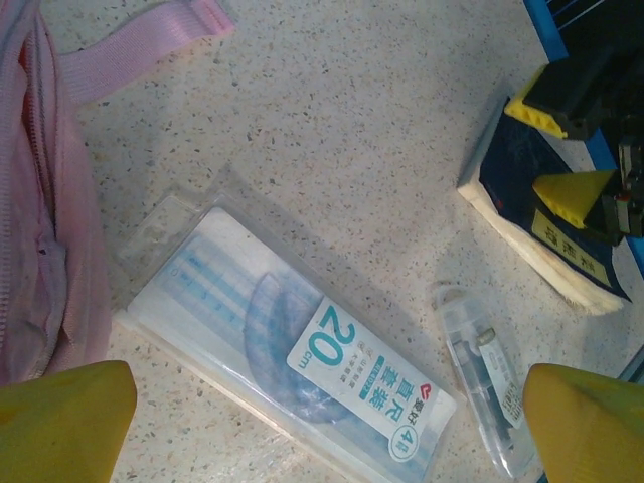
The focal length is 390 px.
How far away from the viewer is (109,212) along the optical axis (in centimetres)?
20.2

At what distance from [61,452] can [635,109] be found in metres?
0.326

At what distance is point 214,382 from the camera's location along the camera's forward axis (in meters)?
0.208

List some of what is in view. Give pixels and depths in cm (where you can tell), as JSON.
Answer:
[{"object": "strap", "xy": [152, 35], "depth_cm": 23.1}, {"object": "clear ruler pack", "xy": [303, 371]}, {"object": "small clear case", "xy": [483, 376]}]

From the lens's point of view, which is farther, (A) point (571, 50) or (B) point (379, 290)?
(A) point (571, 50)

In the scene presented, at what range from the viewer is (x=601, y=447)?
0.068 metres

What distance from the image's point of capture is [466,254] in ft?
1.043

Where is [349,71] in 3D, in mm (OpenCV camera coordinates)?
(21, -129, 298)

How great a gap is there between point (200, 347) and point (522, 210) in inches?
11.25

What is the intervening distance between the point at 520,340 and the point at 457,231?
108 mm

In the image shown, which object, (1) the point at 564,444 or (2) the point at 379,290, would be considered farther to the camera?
(2) the point at 379,290

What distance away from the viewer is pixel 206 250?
0.721 feet

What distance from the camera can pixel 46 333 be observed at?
13.1 cm

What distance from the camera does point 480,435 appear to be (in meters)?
0.286

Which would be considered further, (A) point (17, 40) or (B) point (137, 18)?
(B) point (137, 18)

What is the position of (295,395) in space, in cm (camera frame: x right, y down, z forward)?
(-1.5, 8.9, 22.3)

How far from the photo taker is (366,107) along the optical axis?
0.983 ft

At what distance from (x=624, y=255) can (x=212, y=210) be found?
459 mm
